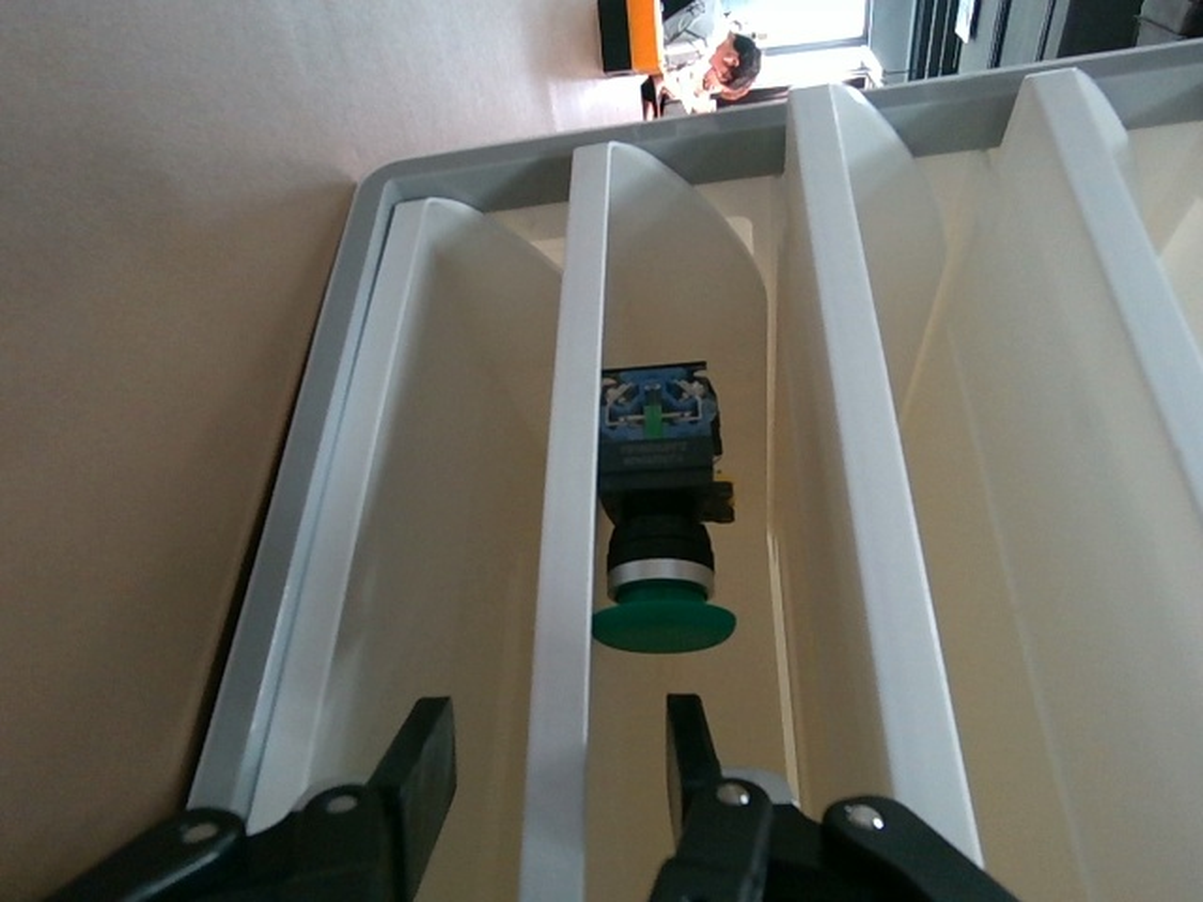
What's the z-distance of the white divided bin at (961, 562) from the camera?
27.1 cm.
